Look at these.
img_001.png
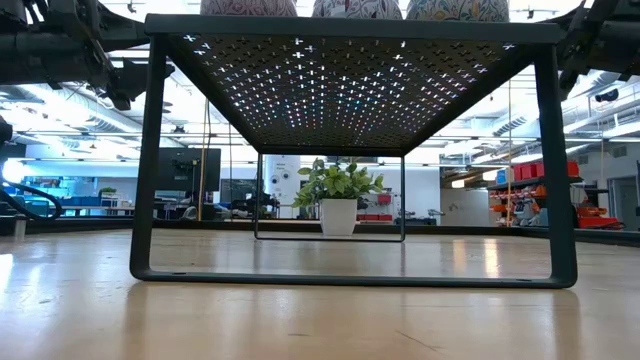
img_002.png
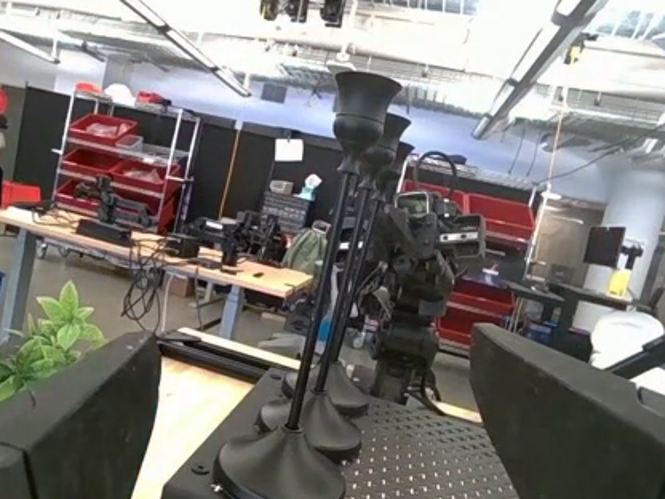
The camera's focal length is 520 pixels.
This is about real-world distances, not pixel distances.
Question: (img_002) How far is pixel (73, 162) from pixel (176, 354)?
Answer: 4.59 m

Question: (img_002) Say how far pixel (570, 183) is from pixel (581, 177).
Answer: 0.10 m

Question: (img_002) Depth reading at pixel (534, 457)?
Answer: 0.09 m

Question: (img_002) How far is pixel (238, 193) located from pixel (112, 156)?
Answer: 1.26 m

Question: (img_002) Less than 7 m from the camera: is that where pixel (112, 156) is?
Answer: yes

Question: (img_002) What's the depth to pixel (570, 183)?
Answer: 4.71 m

